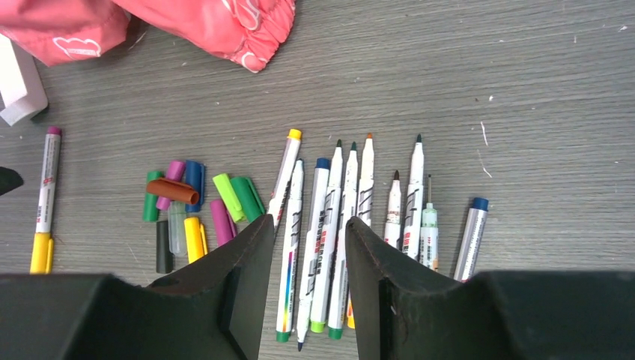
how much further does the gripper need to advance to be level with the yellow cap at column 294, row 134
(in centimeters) about 10.0 centimeters
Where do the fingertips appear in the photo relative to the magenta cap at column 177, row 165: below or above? below
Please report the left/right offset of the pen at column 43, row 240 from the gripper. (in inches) left by 9.5 inches
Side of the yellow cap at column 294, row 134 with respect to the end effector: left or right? left
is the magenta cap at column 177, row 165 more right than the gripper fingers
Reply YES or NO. NO
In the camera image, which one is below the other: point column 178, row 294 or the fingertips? point column 178, row 294
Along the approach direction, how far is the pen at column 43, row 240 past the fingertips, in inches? about 2.6 inches
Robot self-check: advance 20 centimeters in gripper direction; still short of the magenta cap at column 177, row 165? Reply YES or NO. NO
